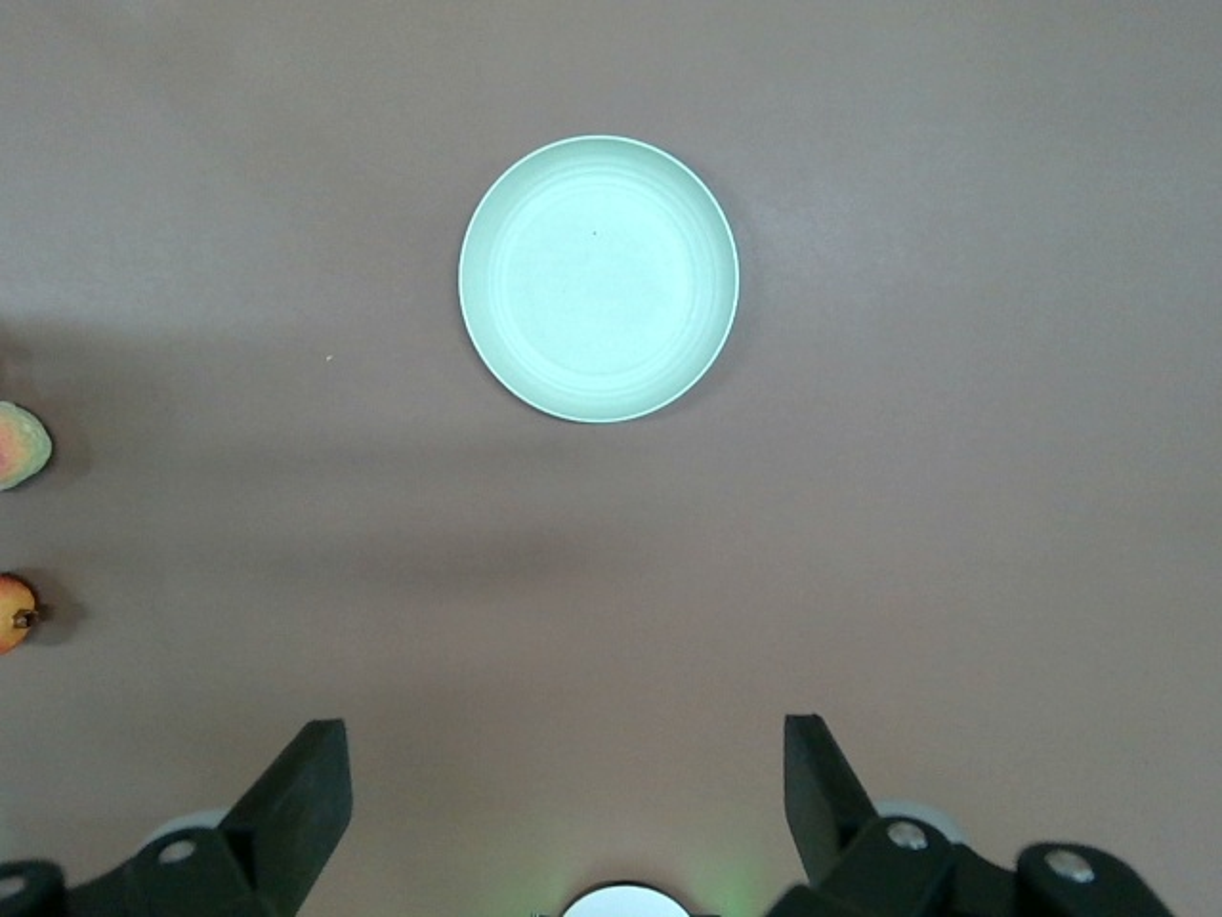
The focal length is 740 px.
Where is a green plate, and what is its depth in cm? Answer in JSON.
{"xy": [598, 281], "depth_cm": 61.0}
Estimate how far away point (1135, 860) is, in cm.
69.0
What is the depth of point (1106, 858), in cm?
9.5
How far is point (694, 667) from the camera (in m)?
0.671
